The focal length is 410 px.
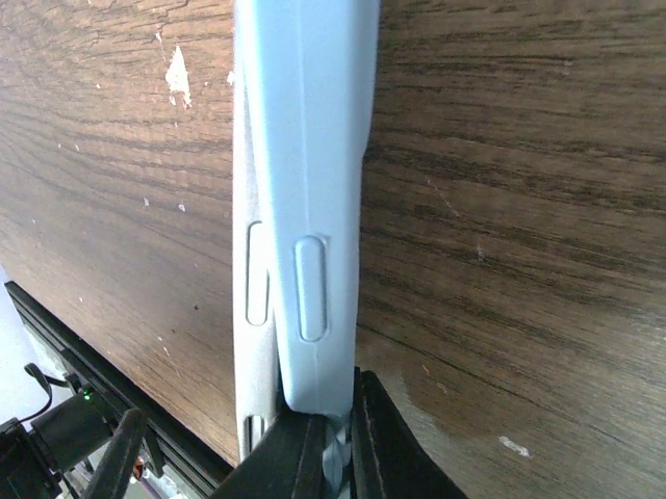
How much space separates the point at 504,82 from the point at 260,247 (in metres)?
0.061

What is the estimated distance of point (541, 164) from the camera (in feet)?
0.280

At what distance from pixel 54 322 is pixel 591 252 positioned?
581 millimetres

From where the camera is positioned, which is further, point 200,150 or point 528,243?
point 200,150

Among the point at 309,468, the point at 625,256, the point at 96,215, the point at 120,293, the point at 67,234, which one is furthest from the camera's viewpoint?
the point at 67,234

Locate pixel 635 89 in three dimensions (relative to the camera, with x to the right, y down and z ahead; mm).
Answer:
(54, -28, 71)

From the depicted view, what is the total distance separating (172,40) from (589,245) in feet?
0.479

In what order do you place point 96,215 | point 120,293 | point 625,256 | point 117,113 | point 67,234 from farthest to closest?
point 67,234 → point 120,293 → point 96,215 → point 117,113 → point 625,256

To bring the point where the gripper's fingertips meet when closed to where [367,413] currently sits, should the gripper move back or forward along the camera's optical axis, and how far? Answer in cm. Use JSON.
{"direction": "back", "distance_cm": 2.5}

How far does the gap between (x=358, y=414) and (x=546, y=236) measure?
57 mm

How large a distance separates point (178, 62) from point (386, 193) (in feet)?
0.310

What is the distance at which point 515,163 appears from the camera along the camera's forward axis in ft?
0.291

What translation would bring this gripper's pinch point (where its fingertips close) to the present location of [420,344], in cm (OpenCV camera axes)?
(2.7, -0.5, 3.2)

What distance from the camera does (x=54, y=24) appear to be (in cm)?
19.3

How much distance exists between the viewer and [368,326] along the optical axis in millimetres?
139

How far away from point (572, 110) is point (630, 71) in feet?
0.034

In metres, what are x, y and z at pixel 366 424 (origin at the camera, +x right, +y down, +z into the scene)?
(0.006, 0.029, 0.067)

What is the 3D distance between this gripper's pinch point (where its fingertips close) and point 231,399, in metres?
0.164

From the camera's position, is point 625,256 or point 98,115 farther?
point 98,115

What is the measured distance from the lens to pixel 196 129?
0.156 m

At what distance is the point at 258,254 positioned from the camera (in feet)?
0.212

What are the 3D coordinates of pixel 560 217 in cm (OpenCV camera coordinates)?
(5.0, -0.7, 8.7)

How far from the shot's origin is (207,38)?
13.2 cm

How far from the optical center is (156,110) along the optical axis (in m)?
0.168

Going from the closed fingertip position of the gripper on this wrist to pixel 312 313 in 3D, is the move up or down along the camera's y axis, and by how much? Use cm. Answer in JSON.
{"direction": "up", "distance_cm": 2.5}

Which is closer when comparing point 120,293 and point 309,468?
point 309,468

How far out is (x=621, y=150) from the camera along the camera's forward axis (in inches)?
2.98
